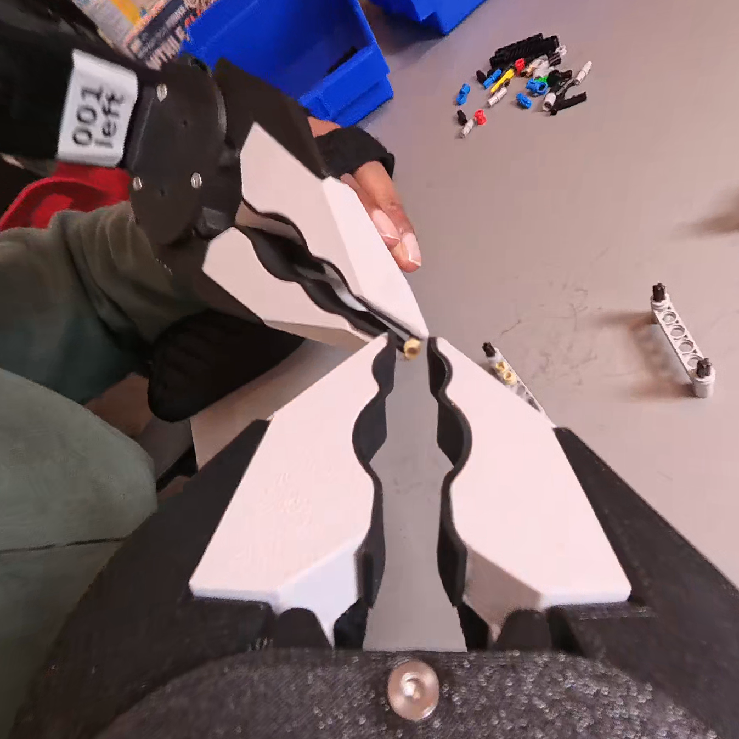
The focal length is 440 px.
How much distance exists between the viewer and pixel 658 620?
5.5cm

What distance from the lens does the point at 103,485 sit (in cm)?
29.4

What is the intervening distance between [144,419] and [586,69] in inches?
20.33

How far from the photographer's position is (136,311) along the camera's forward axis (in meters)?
0.39

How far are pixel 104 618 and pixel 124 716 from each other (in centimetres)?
1.6

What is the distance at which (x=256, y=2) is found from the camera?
1.885 feet

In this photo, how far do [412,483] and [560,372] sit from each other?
0.310 feet

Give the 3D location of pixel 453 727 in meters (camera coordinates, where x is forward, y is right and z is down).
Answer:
(0.045, 0.009, 0.038)

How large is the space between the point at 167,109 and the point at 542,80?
26.1cm

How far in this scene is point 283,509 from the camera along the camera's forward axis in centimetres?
7.7

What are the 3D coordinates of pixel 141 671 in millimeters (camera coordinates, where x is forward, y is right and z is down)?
(57, -27, 37)

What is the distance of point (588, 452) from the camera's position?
0.08m

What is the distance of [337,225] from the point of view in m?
0.16

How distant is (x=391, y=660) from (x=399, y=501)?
181 mm

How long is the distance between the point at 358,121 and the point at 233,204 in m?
0.31

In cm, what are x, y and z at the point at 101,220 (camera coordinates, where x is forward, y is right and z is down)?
(38.3, -21.1, -11.8)

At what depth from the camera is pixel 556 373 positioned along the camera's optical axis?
0.691ft

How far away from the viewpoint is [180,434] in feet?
1.59
